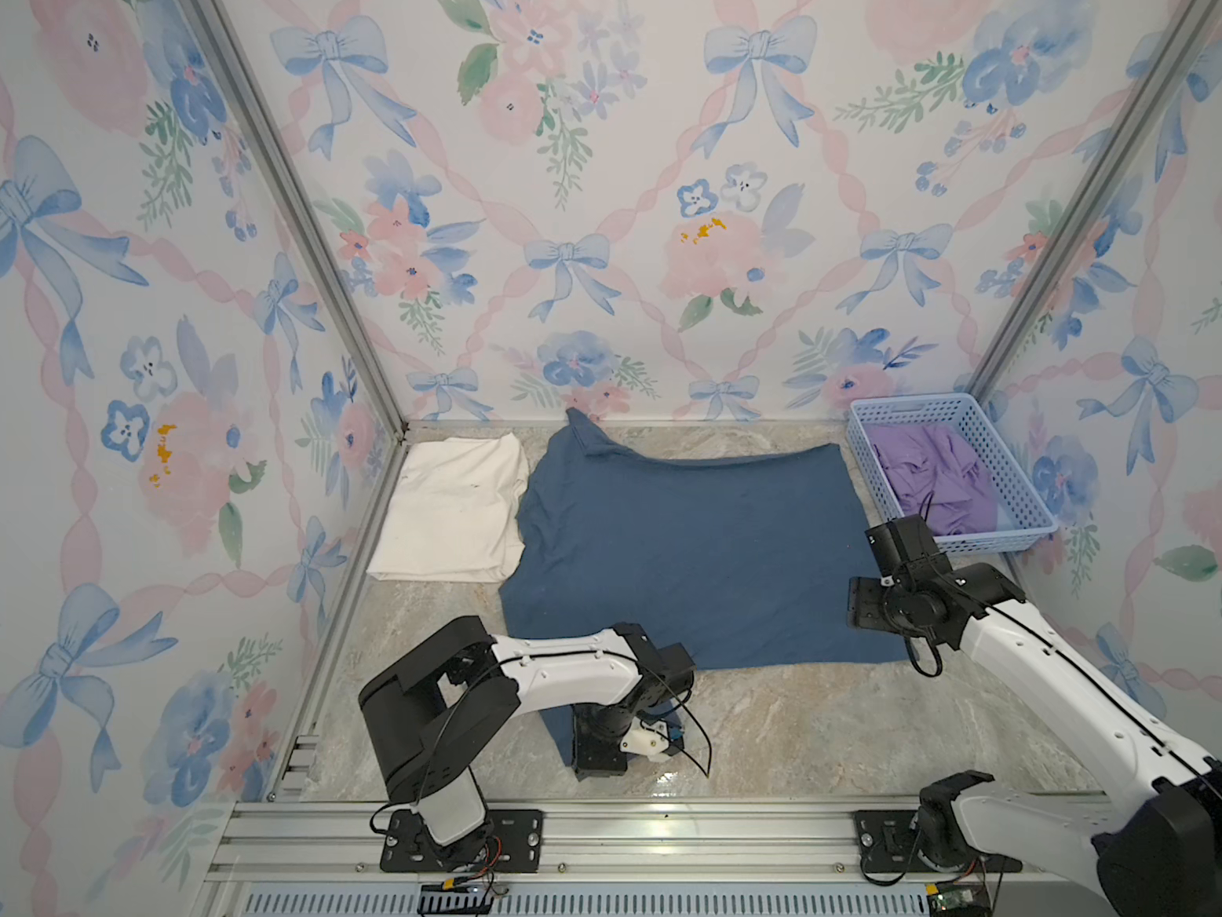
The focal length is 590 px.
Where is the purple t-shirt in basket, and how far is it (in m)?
(926, 466), 1.131 m
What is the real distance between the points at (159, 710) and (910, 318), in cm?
124.1
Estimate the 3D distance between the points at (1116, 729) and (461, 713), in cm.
50.0
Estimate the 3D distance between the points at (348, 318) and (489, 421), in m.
0.335
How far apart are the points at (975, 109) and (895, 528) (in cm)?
61.8
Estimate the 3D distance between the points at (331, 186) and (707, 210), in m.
0.575
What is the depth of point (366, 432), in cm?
116.3
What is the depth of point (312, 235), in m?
0.918
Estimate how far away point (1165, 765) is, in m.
0.424
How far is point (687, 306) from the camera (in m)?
1.059
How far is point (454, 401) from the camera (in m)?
1.233
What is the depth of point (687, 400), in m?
1.231
